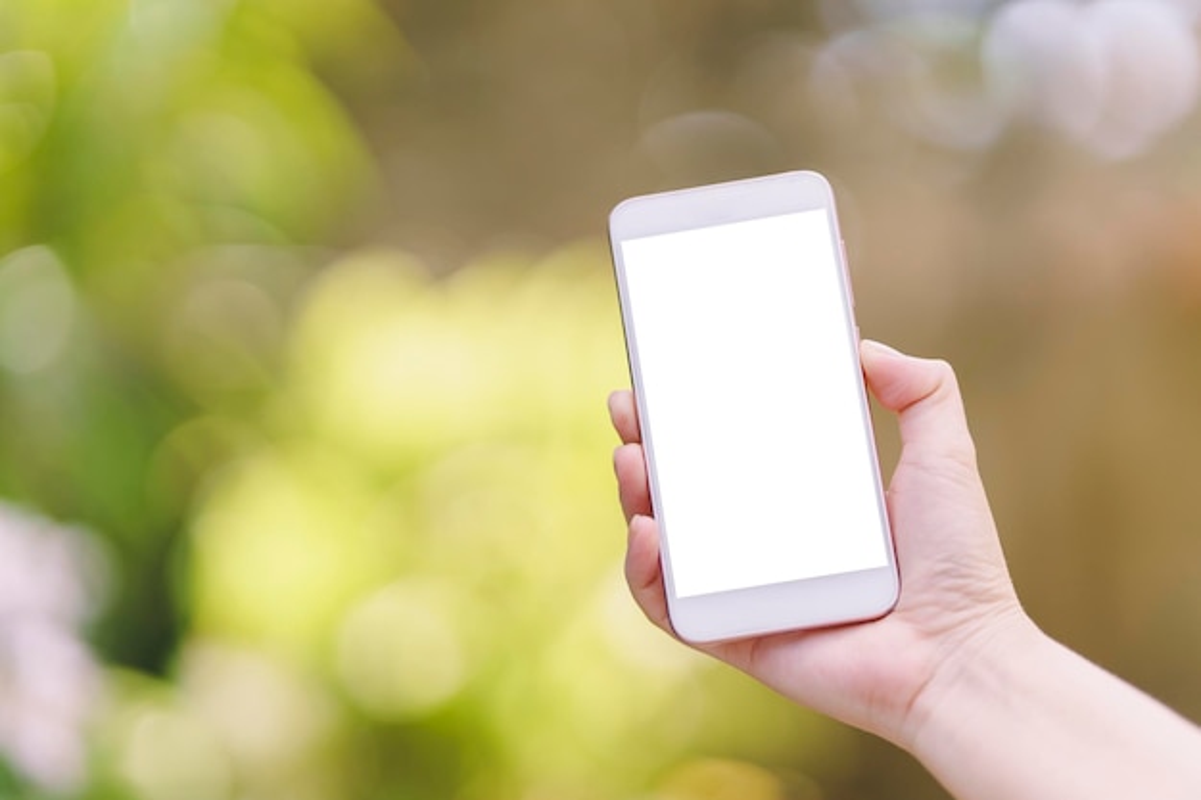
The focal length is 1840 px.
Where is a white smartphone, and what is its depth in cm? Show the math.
Location: (753, 407)
Edges: (718, 185), (787, 630)
Span in pixels = sqrt((787 - 718)^2 + (630 - 185)^2) = 450 px
True span: about 14.2 cm
Distance from the camera = focal length * true span / span in pixels = 1840 * 14.2 / 450 = 58.1 cm
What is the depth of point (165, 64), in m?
0.866
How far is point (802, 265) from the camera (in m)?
0.583
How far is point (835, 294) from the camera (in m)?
0.580
